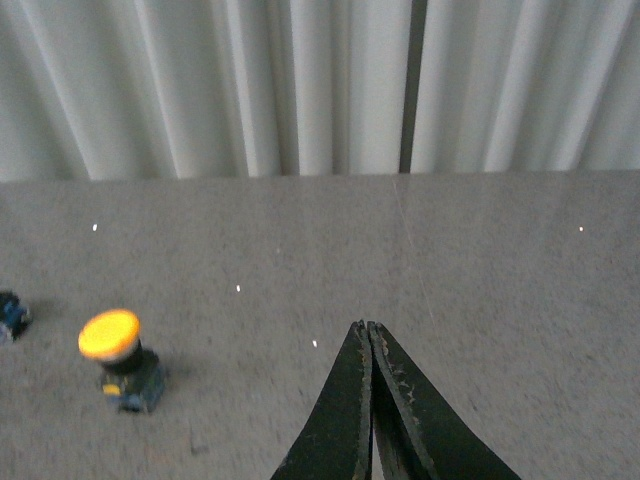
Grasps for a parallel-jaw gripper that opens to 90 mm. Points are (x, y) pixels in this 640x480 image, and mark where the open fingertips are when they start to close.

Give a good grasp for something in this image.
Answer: [[77, 383], [163, 341]]

